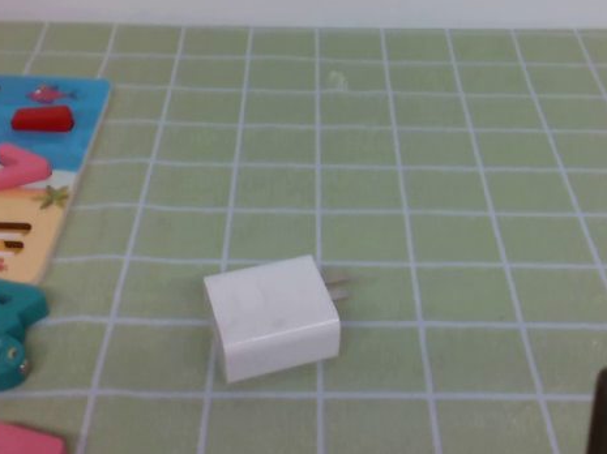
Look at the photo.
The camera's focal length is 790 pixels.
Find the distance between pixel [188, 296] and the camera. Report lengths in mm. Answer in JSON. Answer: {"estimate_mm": 384}
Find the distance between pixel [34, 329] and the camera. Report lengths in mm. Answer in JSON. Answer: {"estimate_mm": 367}
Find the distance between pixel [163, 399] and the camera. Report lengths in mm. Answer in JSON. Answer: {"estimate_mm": 343}
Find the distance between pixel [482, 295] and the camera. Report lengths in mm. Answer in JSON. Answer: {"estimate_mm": 390}
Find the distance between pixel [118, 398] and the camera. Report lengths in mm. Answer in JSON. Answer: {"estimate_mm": 343}
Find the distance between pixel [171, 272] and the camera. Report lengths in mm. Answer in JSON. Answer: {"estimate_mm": 396}
